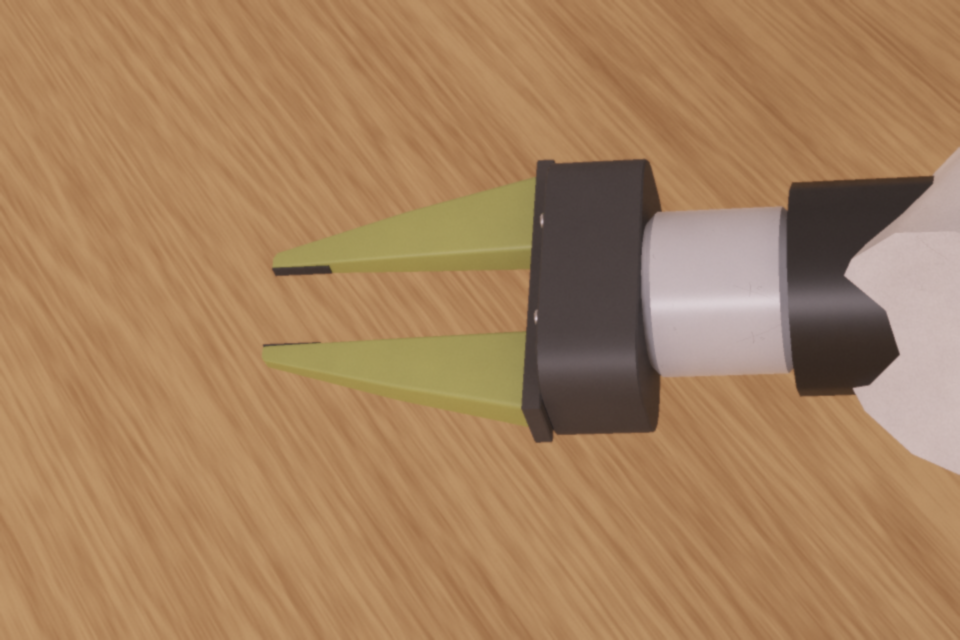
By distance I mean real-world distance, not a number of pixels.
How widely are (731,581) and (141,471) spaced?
231 millimetres

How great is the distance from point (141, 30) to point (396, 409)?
310 mm

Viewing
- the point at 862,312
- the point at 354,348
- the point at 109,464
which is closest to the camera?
the point at 862,312

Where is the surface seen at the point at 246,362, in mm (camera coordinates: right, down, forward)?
(-95, 17, 1016)

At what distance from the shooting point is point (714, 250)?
0.746 metres

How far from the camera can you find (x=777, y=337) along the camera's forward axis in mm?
743

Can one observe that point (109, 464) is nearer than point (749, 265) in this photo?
No

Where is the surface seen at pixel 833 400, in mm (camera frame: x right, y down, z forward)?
(143, 33, 1006)

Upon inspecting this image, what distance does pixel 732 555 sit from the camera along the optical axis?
933 millimetres

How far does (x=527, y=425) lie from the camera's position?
0.764 m

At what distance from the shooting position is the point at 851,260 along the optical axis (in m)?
0.724

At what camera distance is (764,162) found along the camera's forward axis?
1137 millimetres

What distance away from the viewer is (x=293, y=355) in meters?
0.784

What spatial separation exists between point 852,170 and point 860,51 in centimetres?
10.3

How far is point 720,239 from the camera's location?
2.452 ft

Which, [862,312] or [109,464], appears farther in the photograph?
[109,464]

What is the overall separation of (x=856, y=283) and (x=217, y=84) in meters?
0.517

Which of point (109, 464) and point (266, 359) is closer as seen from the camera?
point (266, 359)

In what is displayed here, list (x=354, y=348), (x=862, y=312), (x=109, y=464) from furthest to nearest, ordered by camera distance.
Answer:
(x=109, y=464) > (x=354, y=348) > (x=862, y=312)

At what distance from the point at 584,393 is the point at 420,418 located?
0.830 feet

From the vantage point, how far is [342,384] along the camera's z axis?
781 mm

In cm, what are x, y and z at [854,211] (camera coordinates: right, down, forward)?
(11.1, -3.2, 73.6)

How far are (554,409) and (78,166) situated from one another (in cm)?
43.1
